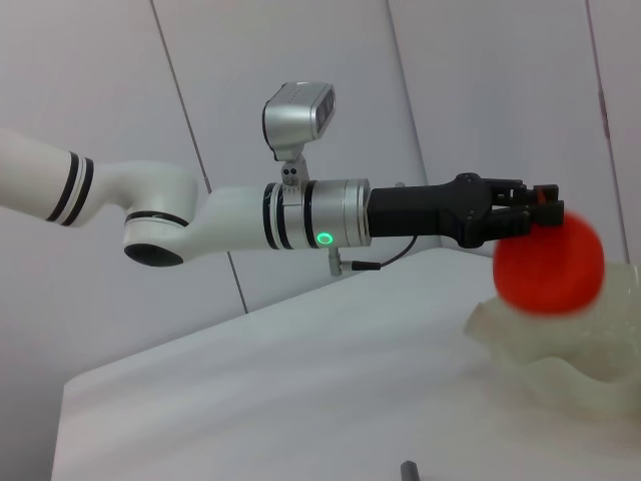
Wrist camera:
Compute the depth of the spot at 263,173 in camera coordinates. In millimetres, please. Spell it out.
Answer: Eight hundred ninety-eight millimetres
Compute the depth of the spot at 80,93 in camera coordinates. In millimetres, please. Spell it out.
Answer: Eight hundred millimetres
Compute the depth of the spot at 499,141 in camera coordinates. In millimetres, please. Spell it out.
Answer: Seven hundred seventy-three millimetres
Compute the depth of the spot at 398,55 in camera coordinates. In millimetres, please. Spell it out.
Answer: Nine hundred thirty-seven millimetres
